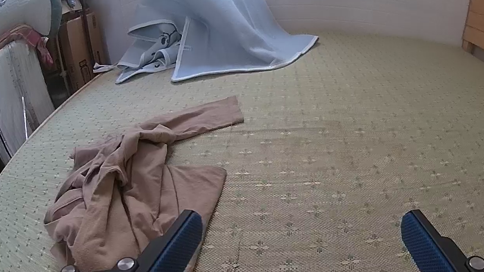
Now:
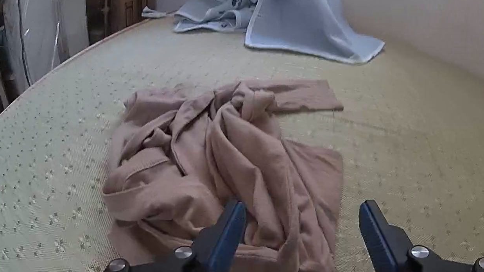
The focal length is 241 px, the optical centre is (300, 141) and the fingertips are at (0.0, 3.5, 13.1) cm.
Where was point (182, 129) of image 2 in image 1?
[92, 173]
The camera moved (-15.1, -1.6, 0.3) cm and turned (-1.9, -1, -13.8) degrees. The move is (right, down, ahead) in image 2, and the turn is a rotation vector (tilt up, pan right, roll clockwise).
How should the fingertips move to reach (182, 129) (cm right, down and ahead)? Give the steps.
Match in image 1: (92, 173)
Lens distortion: too large to triangulate
Depth by eye ≈ 25.6 cm
Right of the camera ≈ -13.6 cm
Down from the camera ≈ -1.4 cm
Offset = (right, down, depth) − fingertips = (-13.6, -1.4, 25.6) − (0.0, 3.5, 13.1) = (-13.6, -4.9, 12.5) cm
Between the fingers? no
